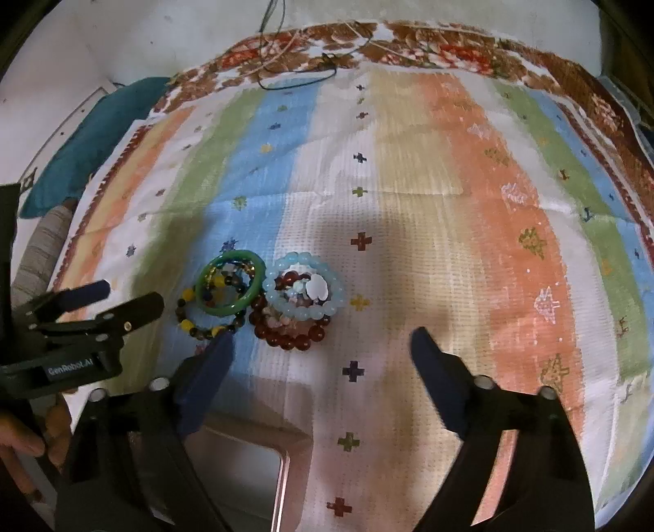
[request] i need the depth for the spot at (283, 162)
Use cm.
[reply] 30.1cm.
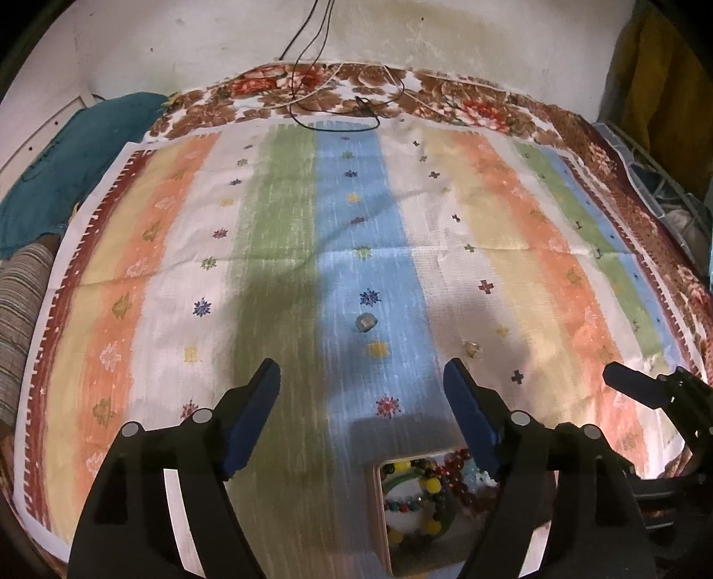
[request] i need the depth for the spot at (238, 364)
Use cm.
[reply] 23.7cm.
